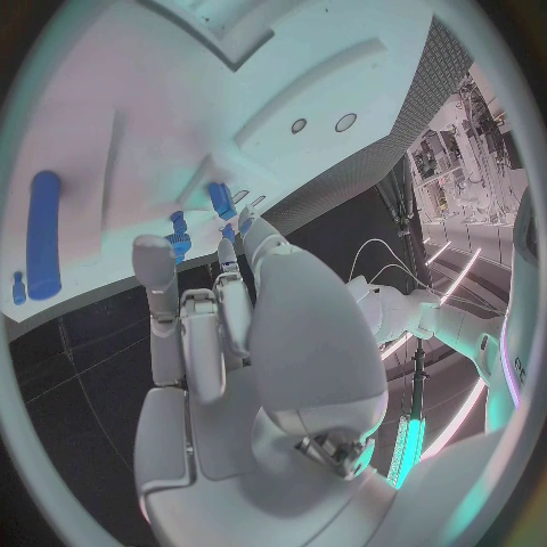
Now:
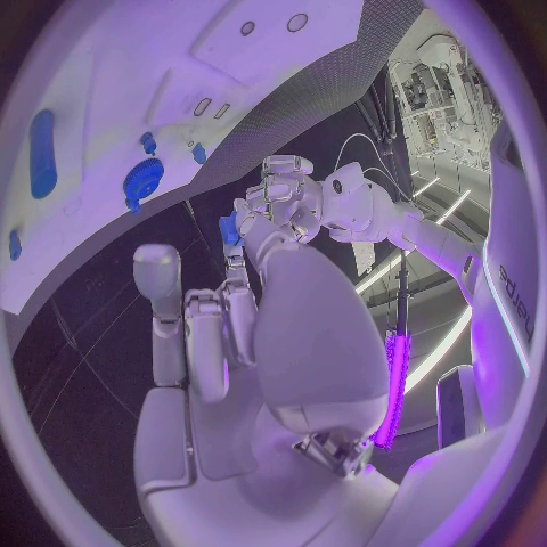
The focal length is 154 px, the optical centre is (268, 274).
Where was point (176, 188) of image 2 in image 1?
[200, 256]
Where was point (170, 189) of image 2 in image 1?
[194, 257]
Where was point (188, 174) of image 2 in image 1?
[214, 247]
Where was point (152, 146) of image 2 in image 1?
[182, 225]
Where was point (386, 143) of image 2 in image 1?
[404, 223]
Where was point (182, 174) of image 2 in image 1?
[209, 247]
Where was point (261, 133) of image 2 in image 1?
[288, 216]
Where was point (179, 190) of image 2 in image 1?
[202, 258]
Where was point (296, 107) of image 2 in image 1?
[324, 194]
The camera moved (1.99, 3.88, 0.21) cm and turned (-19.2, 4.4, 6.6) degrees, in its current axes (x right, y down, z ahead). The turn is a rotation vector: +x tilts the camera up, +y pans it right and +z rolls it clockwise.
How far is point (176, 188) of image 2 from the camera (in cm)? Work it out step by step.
Same point in image 1: (200, 256)
Lens distortion: too large to triangulate
Depth ≈ 29.3 cm
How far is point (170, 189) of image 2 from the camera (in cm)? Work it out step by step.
Same point in image 1: (194, 257)
Lens distortion: too large to triangulate
Depth ≈ 27.3 cm
